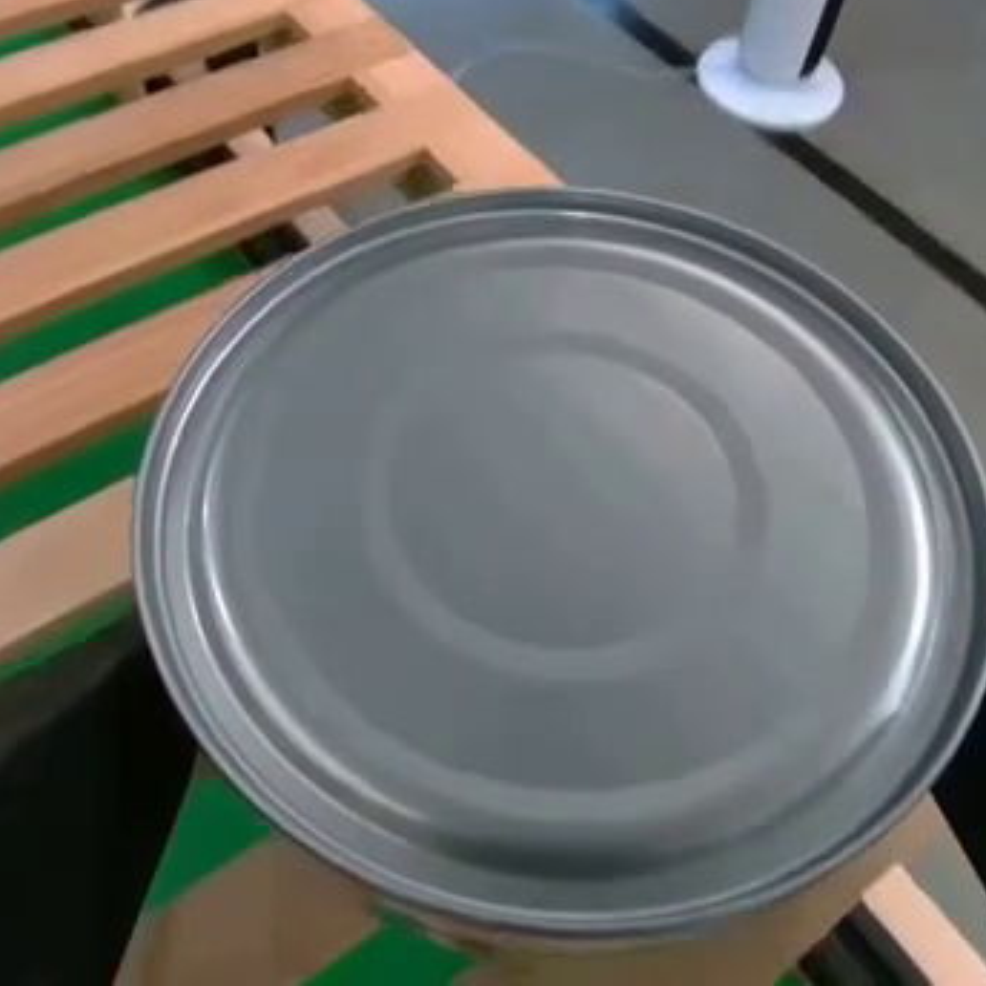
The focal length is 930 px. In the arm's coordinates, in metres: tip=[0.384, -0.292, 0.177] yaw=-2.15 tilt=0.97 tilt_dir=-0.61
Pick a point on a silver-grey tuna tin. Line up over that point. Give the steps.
Silver-grey tuna tin: pixel (568, 560)
Going straight down, the gripper lands at: (556, 632)
Error right in the picture: about -0.002 m
Error up in the picture: about -0.004 m
Picture right, in the arm's axes = (cos(yaw), sin(yaw)) = (cos(-2.15), sin(-2.15)) = (-0.547, -0.837)
Picture up, in the arm's axes = (-sin(yaw), cos(yaw)) = (0.837, -0.547)
Move = error right * picture right + error up * picture up = -0.002 * (-0.547, -0.837) + (-0.004) * (0.837, -0.547) = (-0.002, 0.004) m
New position = tip + move = (0.384, -0.292) + (-0.002, 0.004) = (0.382, -0.288) m
Distance to move = sqrt((-0.002)^2 + 0.004^2) = 0.004 m
Lined up before the move (within 0.02 m)? 0.004 < 0.02, so yes
